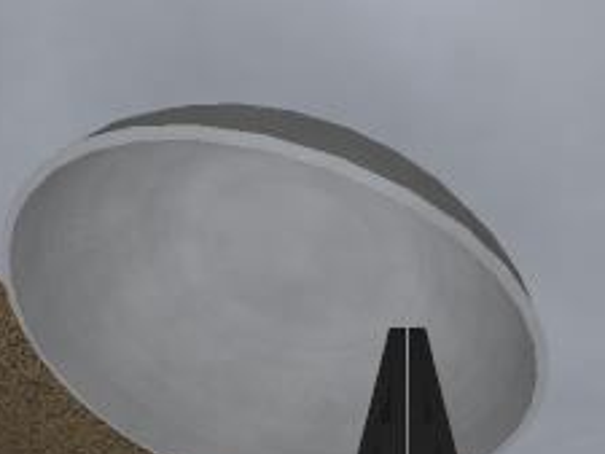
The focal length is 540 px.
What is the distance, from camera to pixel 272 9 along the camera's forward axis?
0.436 feet

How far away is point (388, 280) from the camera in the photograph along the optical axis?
177 millimetres

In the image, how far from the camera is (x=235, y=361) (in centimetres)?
20.5

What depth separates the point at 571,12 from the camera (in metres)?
0.12

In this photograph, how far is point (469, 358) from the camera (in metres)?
0.16

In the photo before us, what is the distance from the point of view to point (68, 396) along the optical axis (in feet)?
5.83

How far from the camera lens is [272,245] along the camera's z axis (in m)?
0.18
